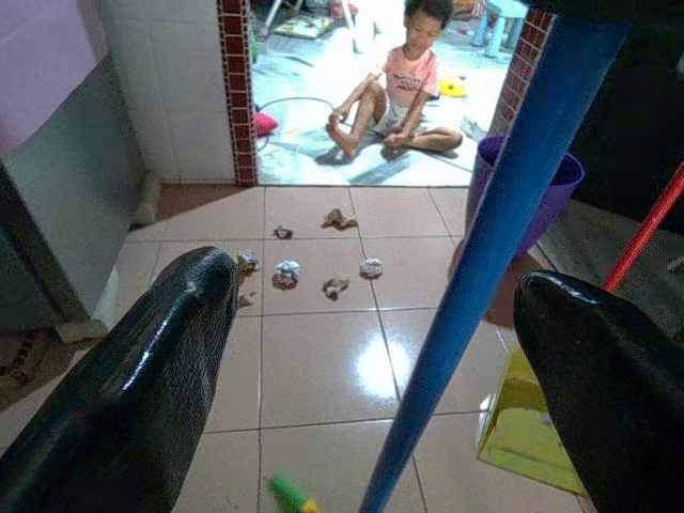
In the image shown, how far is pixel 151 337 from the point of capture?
65 mm

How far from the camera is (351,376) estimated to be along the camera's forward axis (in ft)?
2.999

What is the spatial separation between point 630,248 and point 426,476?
0.559m

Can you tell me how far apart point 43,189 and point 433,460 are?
0.853m

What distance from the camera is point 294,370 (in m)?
0.912

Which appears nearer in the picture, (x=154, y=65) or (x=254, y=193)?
(x=154, y=65)

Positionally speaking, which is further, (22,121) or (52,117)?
(52,117)

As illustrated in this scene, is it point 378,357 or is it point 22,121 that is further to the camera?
point 378,357

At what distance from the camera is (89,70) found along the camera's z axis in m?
0.891

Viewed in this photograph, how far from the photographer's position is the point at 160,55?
1096 millimetres

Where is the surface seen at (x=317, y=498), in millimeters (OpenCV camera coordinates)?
(-41, 423, 750)

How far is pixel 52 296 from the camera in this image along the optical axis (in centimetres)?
81.9

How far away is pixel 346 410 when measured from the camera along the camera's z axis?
0.863 meters

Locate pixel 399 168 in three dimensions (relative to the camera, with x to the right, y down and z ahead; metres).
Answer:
(0.201, -0.312, 1.504)

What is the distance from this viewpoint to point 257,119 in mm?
1509

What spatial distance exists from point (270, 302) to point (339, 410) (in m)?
0.307

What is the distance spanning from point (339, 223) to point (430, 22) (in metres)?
0.738
